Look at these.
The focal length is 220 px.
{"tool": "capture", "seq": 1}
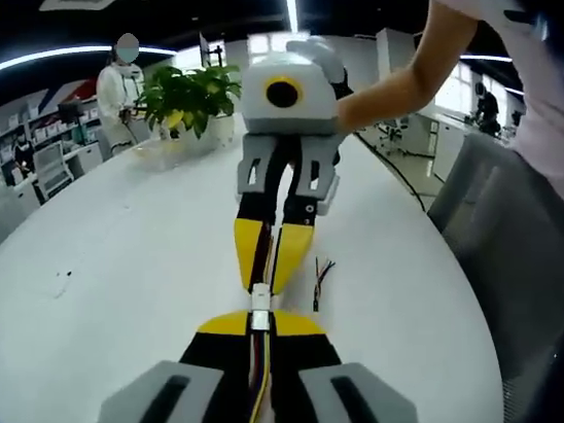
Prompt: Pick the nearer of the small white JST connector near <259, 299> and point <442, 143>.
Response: the small white JST connector near <259, 299>

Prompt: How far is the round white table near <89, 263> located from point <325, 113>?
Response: 388 mm

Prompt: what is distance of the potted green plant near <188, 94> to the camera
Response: 530 mm

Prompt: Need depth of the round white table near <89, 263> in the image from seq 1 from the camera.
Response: 239 mm

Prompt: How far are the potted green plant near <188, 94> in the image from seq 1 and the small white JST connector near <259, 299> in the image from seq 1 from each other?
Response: 627 mm

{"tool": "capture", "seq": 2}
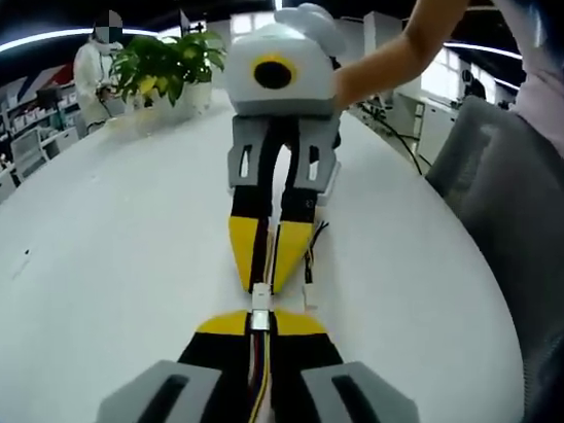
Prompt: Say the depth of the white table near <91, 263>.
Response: 152 mm

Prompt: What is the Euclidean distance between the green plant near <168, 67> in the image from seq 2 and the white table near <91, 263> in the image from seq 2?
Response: 543 mm

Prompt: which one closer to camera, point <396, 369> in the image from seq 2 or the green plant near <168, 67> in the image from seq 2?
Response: point <396, 369> in the image from seq 2

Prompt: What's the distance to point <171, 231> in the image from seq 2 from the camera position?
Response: 196 mm

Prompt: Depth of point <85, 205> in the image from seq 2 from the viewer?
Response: 232 mm

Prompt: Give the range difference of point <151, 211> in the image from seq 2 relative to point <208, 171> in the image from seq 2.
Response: -79 mm

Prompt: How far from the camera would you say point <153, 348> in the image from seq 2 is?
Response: 103 mm

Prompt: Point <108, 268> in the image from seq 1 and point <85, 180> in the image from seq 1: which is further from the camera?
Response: point <85, 180> in the image from seq 1

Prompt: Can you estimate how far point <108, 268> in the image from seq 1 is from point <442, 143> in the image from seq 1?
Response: 3138 mm

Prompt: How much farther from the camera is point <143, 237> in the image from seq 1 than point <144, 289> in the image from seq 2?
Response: 163 mm

